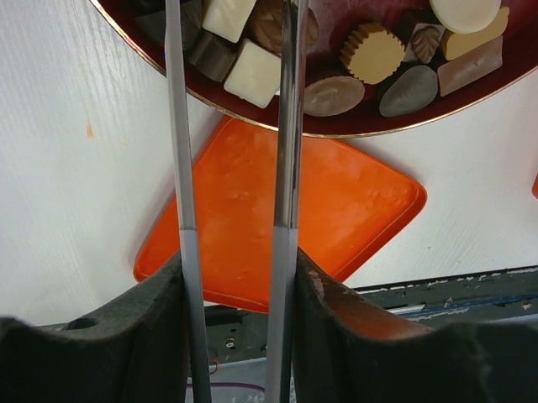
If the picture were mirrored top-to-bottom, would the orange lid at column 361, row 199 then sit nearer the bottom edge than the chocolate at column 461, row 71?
no
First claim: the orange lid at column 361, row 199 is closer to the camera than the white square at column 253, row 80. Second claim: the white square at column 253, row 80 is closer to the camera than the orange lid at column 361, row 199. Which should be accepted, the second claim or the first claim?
the second claim
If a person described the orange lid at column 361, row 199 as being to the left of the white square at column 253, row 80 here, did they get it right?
no
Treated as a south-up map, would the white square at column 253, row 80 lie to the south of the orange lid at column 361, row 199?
yes
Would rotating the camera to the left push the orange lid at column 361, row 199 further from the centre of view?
yes
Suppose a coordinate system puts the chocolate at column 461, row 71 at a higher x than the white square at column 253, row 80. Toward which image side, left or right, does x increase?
right
